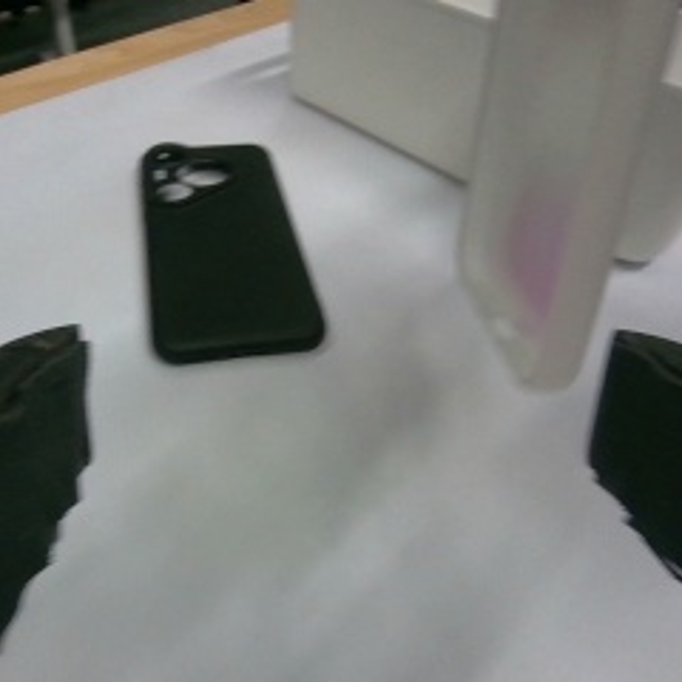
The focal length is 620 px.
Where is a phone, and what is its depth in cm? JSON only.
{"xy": [237, 308], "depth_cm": 27.6}
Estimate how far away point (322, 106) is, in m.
0.414
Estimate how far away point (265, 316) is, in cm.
27.4
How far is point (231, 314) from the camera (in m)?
0.273
